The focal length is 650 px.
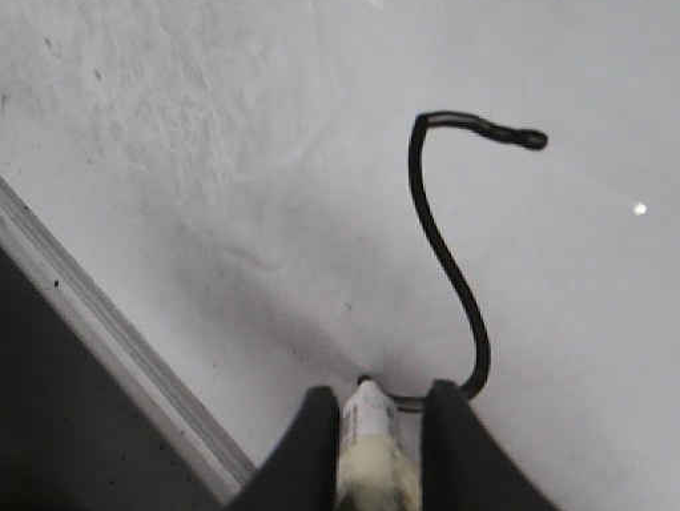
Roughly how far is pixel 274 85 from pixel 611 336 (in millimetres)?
119

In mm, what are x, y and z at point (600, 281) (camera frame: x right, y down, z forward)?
(66, 7, 162)

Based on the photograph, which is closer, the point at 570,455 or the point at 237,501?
the point at 237,501

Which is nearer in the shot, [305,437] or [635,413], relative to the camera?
[305,437]

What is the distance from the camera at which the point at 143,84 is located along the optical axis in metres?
0.222

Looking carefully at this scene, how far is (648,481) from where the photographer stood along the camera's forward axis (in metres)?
0.165

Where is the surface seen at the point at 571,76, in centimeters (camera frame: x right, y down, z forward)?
(5.7, -4.4, 15.7)

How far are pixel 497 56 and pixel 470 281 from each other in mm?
60

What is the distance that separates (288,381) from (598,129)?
0.401 ft

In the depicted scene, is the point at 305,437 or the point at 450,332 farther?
the point at 450,332

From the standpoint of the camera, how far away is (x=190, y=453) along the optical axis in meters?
0.232

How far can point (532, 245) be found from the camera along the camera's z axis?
16.9 cm

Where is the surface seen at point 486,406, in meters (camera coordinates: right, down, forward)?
(0.042, 0.043, 0.183)

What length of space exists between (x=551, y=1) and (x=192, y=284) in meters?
0.143

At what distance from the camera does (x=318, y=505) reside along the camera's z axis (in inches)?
3.21

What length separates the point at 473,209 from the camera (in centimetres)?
17.5

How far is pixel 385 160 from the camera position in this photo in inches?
7.27

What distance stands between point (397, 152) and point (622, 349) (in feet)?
0.260

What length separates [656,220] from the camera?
0.153 metres

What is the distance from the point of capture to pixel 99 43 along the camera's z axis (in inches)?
8.95

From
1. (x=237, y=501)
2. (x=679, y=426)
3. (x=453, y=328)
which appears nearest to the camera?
(x=237, y=501)

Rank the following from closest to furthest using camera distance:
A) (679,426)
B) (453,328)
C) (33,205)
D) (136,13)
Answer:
(679,426)
(453,328)
(136,13)
(33,205)

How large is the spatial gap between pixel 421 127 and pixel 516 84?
0.028 metres
